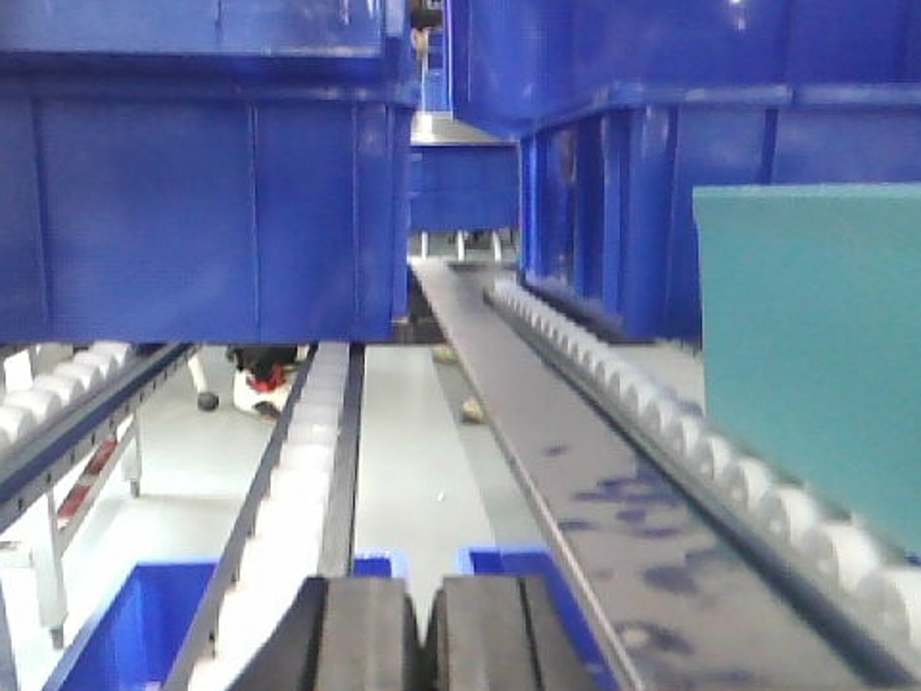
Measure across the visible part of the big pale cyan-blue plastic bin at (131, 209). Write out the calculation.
Physical size ≈ 16.8 cm
Opposite edges: (130, 338), (133, 77)
Size in pixels = √((133 − 130)² + (338 − 77)²) = 261 px
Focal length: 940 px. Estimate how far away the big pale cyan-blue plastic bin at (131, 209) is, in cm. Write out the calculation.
Distance from the camera = focal length × physical size / size in pixels = 940 × 16.8 / 261 = 60.5 cm
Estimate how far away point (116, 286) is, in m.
0.626
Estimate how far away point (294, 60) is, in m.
0.543
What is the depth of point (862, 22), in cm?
77.6
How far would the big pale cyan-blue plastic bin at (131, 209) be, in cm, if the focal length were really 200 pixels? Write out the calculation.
Distance from the camera = focal length × physical size / size in pixels = 200 × 16.8 / 261 = 12.9 cm
